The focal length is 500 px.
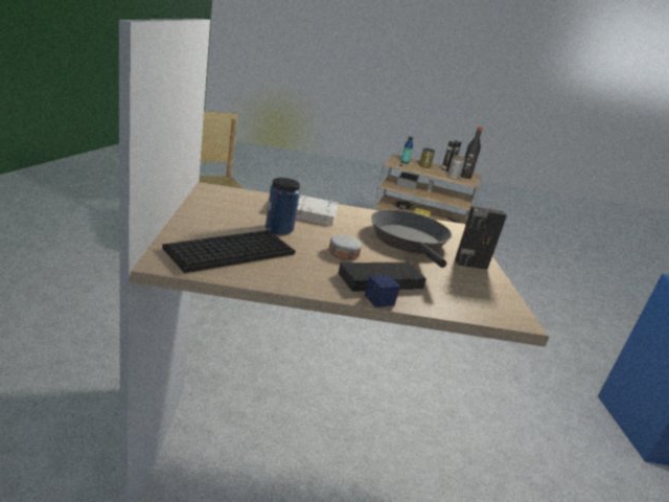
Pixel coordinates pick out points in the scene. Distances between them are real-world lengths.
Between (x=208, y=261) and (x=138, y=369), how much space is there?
1.214 feet

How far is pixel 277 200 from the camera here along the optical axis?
1320 millimetres

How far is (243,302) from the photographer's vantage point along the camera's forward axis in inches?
104.95

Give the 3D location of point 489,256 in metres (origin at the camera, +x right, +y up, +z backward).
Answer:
(0.419, -0.015, -1.391)

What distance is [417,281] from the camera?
47.68 inches

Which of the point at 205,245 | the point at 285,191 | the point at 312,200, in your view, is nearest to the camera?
the point at 205,245

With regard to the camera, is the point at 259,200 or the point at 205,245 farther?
the point at 259,200

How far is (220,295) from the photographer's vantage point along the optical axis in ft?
3.535

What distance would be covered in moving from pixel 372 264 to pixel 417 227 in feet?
1.317

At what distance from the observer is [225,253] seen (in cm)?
116.7

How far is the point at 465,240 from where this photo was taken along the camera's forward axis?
4.482ft

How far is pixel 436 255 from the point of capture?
4.122 feet

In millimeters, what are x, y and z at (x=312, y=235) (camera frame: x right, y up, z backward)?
(-64, 43, -1399)

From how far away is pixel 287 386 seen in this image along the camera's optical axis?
7.021 ft

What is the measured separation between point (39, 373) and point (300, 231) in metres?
1.307

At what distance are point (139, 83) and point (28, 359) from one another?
1569 mm

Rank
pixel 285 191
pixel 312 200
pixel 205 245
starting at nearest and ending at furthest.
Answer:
pixel 205 245
pixel 285 191
pixel 312 200

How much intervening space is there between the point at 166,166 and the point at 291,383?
1.251m

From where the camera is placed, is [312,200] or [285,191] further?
[312,200]

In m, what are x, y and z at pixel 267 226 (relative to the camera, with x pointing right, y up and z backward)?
(-0.186, 0.068, -1.367)

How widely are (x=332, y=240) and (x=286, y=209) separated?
149mm

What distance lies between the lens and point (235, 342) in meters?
2.342
